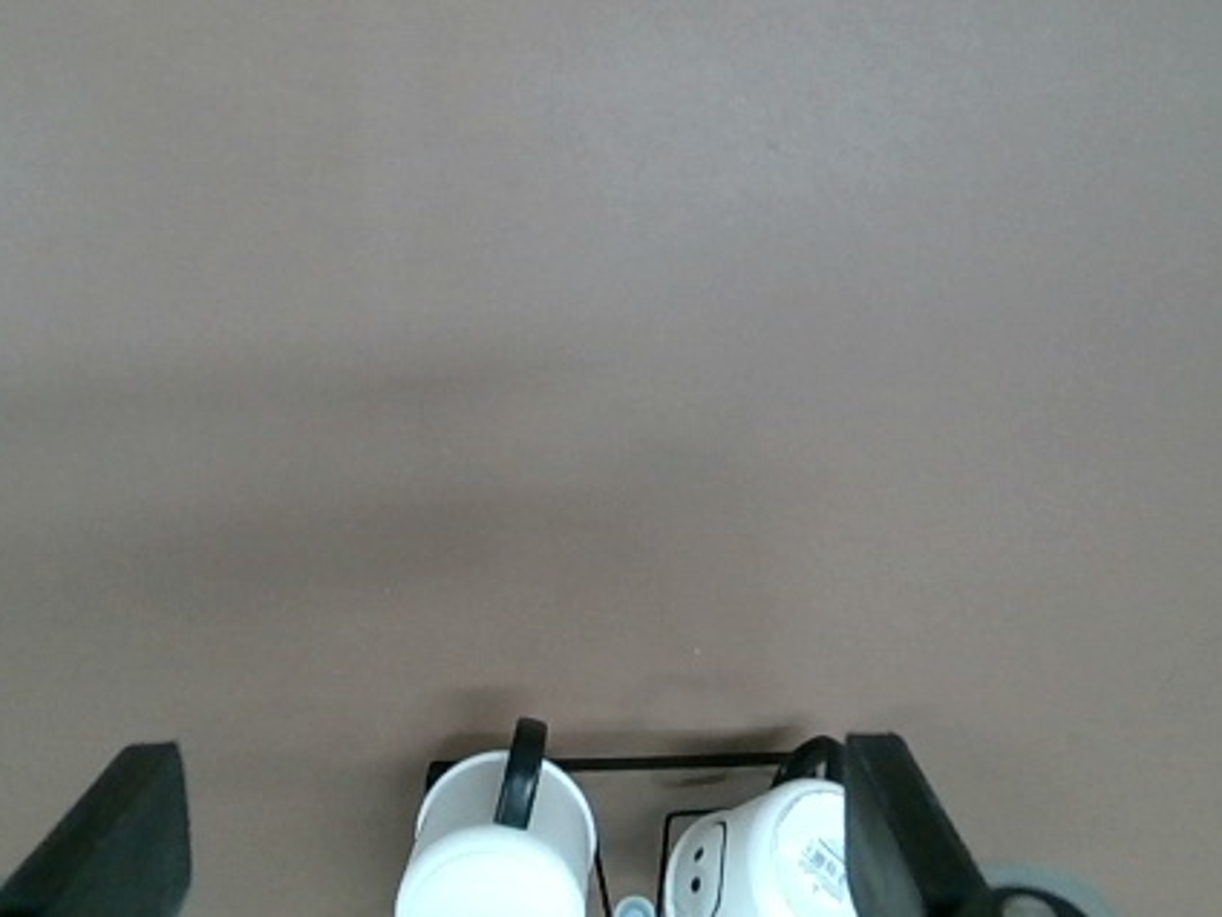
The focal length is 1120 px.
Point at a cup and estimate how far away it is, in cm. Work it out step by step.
Pixel: (491, 892)
Edges: (416, 844), (587, 888)
Apparent span = √((587 − 416)² + (888 − 844)²) = 177 px
Physical span ≈ 8.2 cm
Depth = focal length × physical span / apparent span = 1120 × 8.2 / 177 = 51.9 cm
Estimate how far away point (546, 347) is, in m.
0.62
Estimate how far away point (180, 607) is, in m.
0.64
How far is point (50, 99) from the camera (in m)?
0.60
